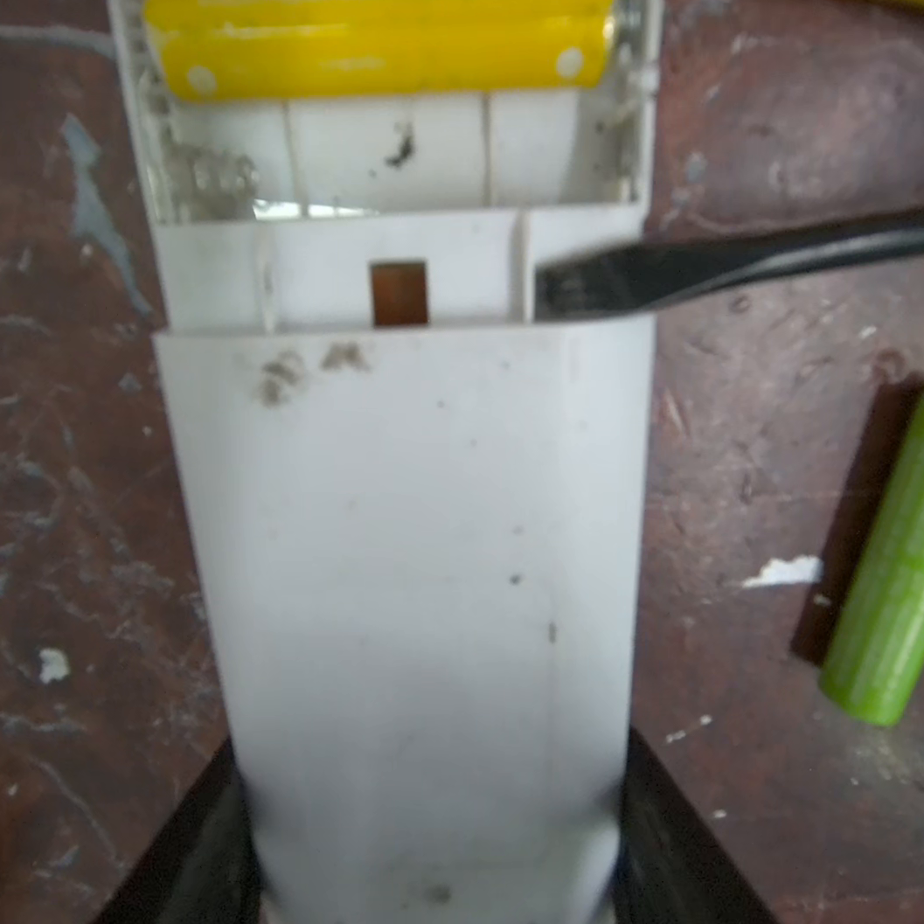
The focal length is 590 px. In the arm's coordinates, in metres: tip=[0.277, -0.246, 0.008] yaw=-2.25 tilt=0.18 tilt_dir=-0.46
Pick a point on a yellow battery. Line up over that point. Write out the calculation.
Yellow battery: at (383, 30)
Going straight down, the gripper lands at: (441, 768)
Error right in the picture ~ -0.005 m
Error up in the picture ~ 0.094 m
Picture right, in the arm's axes = (cos(yaw), sin(yaw)) = (cos(-2.25), sin(-2.25)) = (-0.628, -0.778)
Picture up, in the arm's axes = (-sin(yaw), cos(yaw)) = (0.778, -0.628)
Move = error right * picture right + error up * picture up = -0.005 * (-0.628, -0.778) + 0.094 * (0.778, -0.628) = (0.076, -0.055) m
Target = tip + move = (0.277, -0.246) + (0.076, -0.055) = (0.353, -0.301) m
Distance to move = sqrt(0.076**2 + (-0.055)**2) = 0.094 m
Lined up before the move (within 0.02 m)? 0.094 >= 0.02, so no
